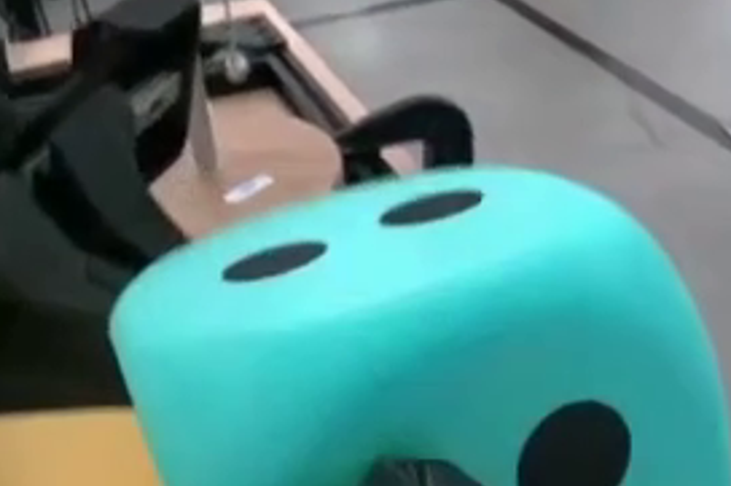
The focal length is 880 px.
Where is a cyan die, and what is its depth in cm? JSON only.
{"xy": [442, 315], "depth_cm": 10.1}
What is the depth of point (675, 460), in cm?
12.3
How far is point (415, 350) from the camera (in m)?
0.100
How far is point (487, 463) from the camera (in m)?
0.110
